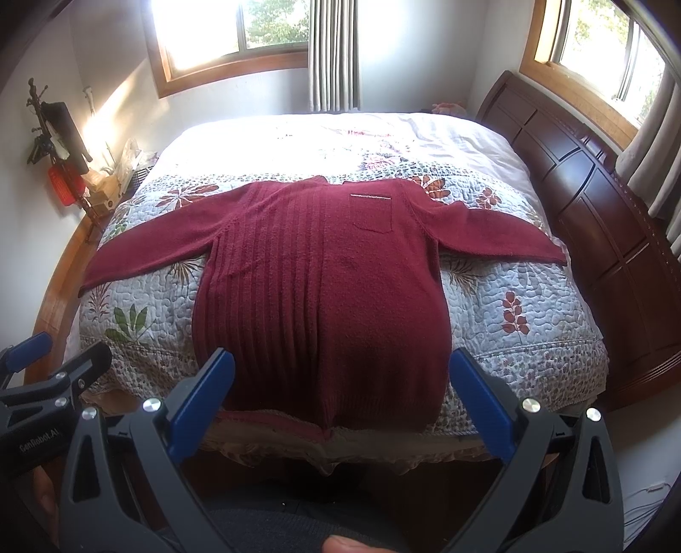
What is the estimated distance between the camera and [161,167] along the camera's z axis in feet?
3.36

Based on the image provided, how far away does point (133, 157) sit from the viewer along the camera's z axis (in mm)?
1698

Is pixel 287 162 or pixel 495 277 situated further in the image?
pixel 287 162

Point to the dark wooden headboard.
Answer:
(596, 204)

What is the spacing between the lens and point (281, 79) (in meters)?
1.51

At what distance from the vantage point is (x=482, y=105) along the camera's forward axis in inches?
49.01

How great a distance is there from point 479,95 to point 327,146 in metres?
1.52

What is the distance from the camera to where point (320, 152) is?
3.265 ft

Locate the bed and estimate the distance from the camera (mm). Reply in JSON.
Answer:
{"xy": [532, 340], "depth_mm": 442}

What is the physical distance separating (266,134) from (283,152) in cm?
23.1

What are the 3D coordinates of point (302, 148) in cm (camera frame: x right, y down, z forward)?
(-17.3, -56.9, 101.4)

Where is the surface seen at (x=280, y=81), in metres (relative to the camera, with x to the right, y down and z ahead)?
(-0.474, -1.513, 1.519)

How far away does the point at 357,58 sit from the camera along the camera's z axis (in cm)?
128.3

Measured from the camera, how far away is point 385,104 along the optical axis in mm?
1682

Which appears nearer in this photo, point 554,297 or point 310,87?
point 554,297

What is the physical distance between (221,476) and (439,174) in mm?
1360

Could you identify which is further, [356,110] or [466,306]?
[356,110]

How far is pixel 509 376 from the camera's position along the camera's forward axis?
42.5 cm

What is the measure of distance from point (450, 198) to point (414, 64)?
5.343 ft
